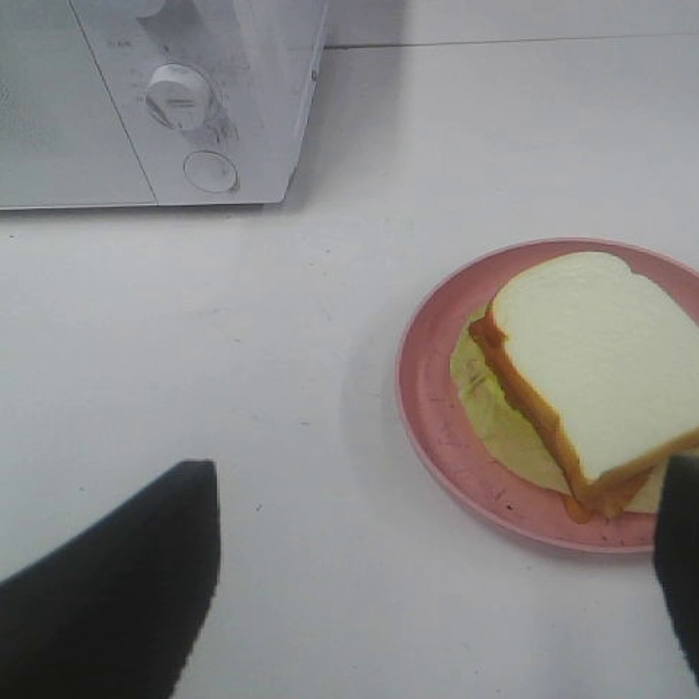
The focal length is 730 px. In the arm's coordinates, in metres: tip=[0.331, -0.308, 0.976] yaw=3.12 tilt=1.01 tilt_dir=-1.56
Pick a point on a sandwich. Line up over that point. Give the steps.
Sandwich: pixel (613, 370)
Going straight down, the gripper lands: below the image
Error right in the image ≈ 0.087 m
Error up in the image ≈ 0.159 m
Image right, in the arm's axes = (cos(yaw), sin(yaw)) = (cos(3.12), sin(3.12)) = (-1.000, 0.022)
Image up, in the arm's axes = (-sin(yaw), cos(yaw)) = (-0.022, -1.000)
Move = error right * image right + error up * image up = 0.087 * (-1.000, 0.022) + 0.159 * (-0.022, -1.000) = (-0.090, -0.157) m
Goal = tip + move = (0.331, -0.308) + (-0.090, -0.157) = (0.241, -0.465) m
Distance to move = sqrt((-0.090)^2 + (-0.157)^2) = 0.181 m
Already lined up (within 0.02 m)? 0.181 >= 0.02, so no
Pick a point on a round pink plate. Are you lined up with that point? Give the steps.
Round pink plate: pixel (436, 415)
Going straight down, the gripper lands: below the image
Error right in the image ≈ -0.006 m
Error up in the image ≈ 0.159 m
Image right, in the arm's axes = (cos(yaw), sin(yaw)) = (cos(3.12), sin(3.12)) = (-1.000, 0.022)
Image up, in the arm's axes = (-sin(yaw), cos(yaw)) = (-0.022, -1.000)
Move = error right * image right + error up * image up = -0.006 * (-1.000, 0.022) + 0.159 * (-0.022, -1.000) = (0.003, -0.159) m
Goal = tip + move = (0.331, -0.308) + (0.003, -0.159) = (0.334, -0.467) m
Distance to move = sqrt(0.003^2 + (-0.159)^2) = 0.159 m
Lined up (within 0.02 m)? 0.159 >= 0.02, so no
